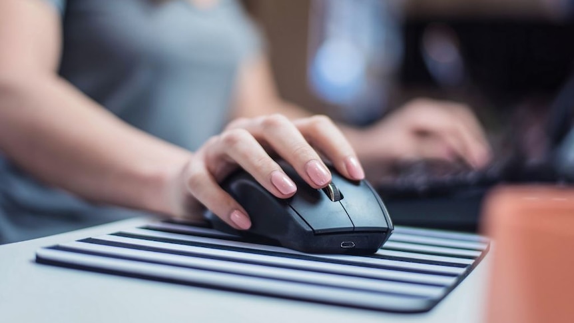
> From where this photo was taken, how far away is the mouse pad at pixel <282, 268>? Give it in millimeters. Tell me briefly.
About 453 mm from the camera.
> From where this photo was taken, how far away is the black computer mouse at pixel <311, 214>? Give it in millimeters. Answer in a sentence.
It's roughly 498 mm from the lens.
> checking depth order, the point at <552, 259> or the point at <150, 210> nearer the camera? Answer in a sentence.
The point at <552, 259> sits closer.
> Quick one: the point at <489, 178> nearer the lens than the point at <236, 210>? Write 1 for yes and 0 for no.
0
